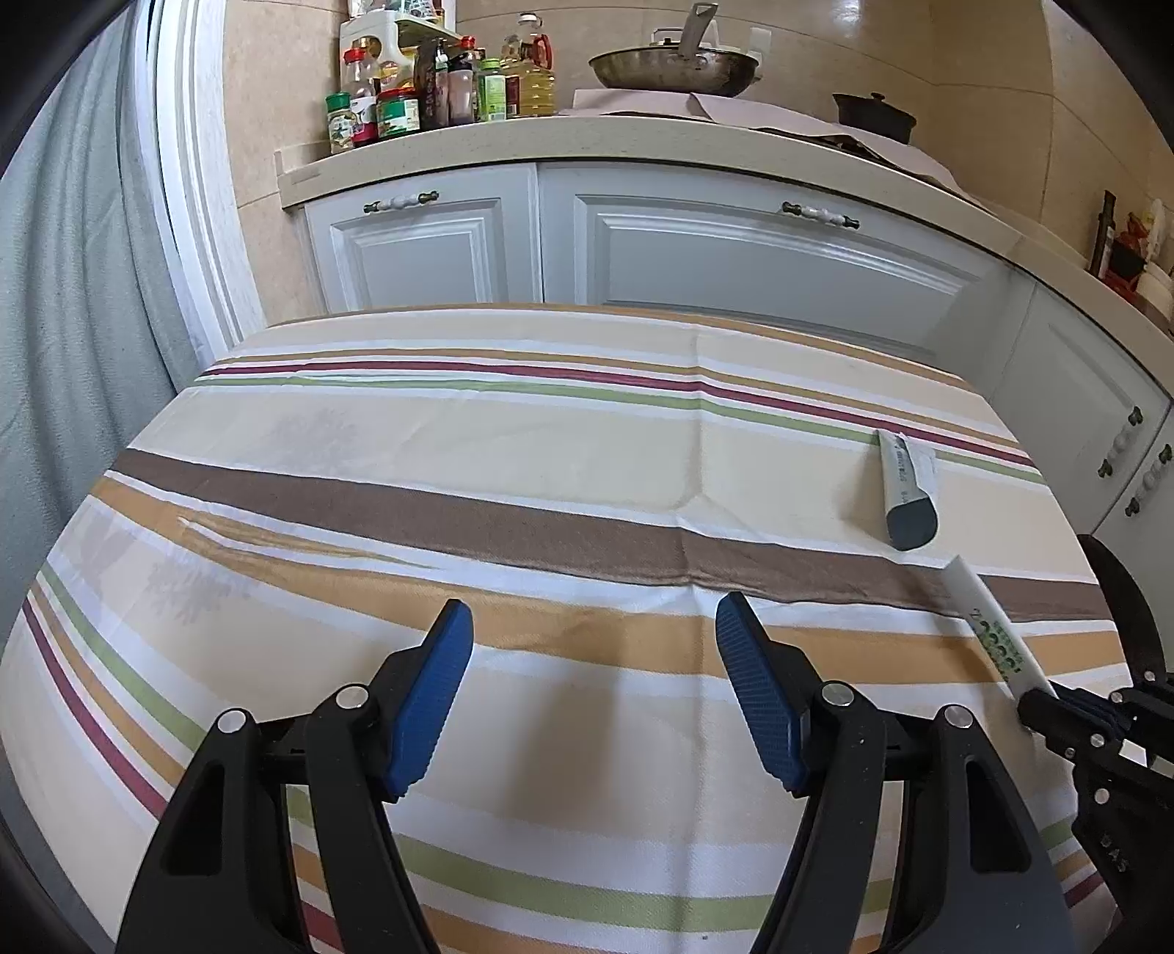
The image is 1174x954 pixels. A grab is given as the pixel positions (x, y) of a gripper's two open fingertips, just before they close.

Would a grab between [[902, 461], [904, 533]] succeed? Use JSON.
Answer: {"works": false, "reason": "too_narrow"}

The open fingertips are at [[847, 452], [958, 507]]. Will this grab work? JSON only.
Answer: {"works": true}

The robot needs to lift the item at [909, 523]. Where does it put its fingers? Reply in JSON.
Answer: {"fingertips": [[855, 471], [948, 514]]}

